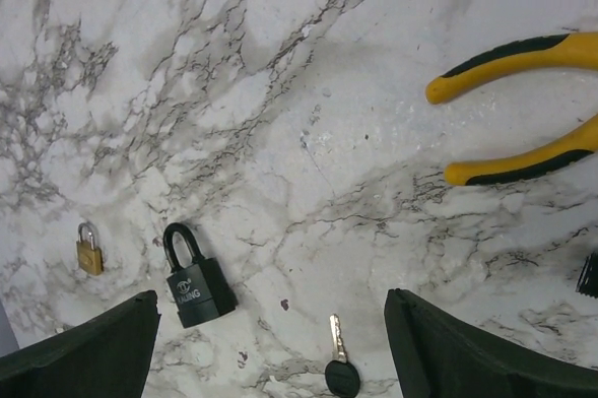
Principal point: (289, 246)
How far and in which direction is the key from the gripper's fingertips? Give it as x, y, z in cm using camera axes x right, y down, z forward.
(4.4, 7.4, 14.0)

